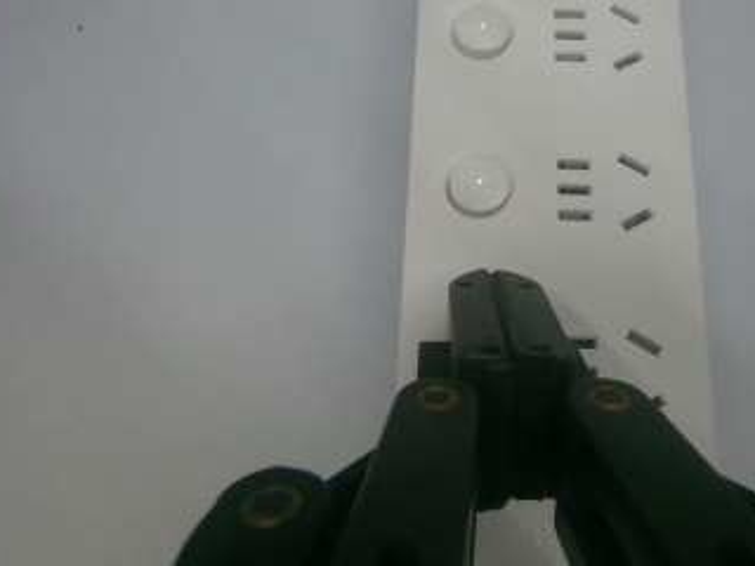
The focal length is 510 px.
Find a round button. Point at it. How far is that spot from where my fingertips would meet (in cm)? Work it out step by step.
Where the fingertips would meet: at (473, 312), depth ≈ 11.2 cm
Round button: at (480, 187), depth ≈ 12.5 cm
Ahead = object depth − fingertip depth = 12.5 − 11.2 = 1.3 cm
Right of the fingertips ≈ 0.3 cm
Down from the fingertips ≈ -3.0 cm
Total distance = √(ahead² + right² + down²) = √(1.3² + 0.3² + (-3.0)²) = 3.3 cm
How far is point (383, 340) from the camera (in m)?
0.15
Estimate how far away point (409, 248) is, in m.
0.12
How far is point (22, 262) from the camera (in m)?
0.15
